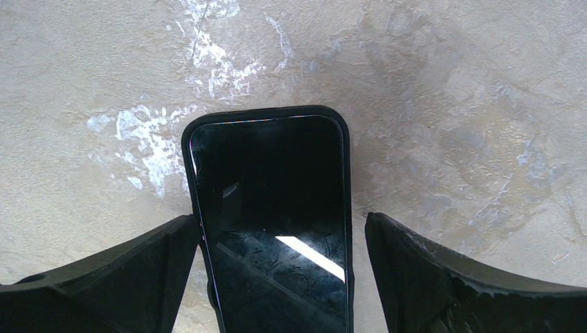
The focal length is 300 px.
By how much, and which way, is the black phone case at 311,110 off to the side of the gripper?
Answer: 1.4 centimetres to the right.
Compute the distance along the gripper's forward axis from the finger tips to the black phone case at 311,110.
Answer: ~2.9 centimetres.
